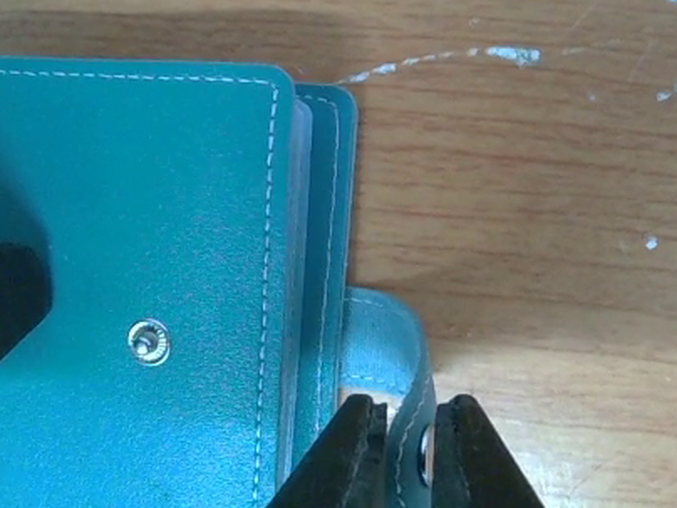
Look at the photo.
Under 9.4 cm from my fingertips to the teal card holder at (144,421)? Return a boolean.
true

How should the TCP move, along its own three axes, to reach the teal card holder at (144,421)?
5.1 cm to the left; 2.0 cm down; 1.9 cm forward

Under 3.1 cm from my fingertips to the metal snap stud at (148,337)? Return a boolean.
false

